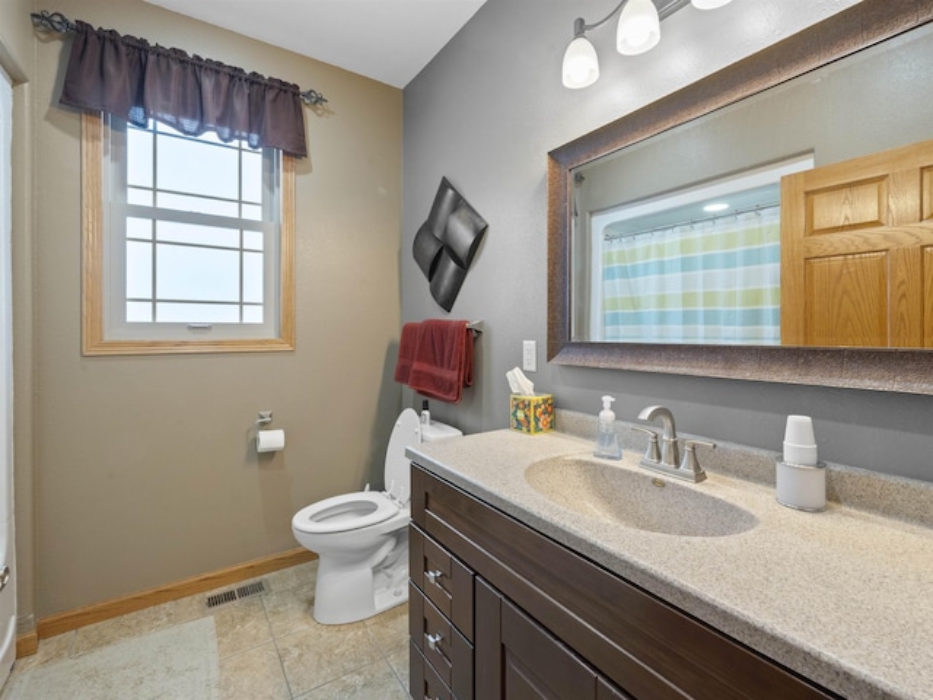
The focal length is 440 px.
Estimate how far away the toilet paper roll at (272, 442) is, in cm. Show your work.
Endpoints: (256, 441), (285, 441)
Actual span: about 13.9 cm
Span in the image = 285 - 256 = 29 px
Distance = focal length * actual span / span in the image = 440 * 13.9 / 29 = 210.9 cm
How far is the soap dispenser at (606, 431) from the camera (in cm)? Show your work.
Endpoints: (608, 395), (608, 459)
Actual span: about 18.0 cm
Span in the image = 459 - 395 = 64 px
Distance = focal length * actual span / span in the image = 440 * 18.0 / 64 = 123.8 cm
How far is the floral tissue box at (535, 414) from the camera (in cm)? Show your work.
Endpoints: (509, 413), (554, 413)
Actual span: about 15.6 cm
Span in the image = 554 - 509 = 45 px
Distance = focal length * actual span / span in the image = 440 * 15.6 / 45 = 152.5 cm
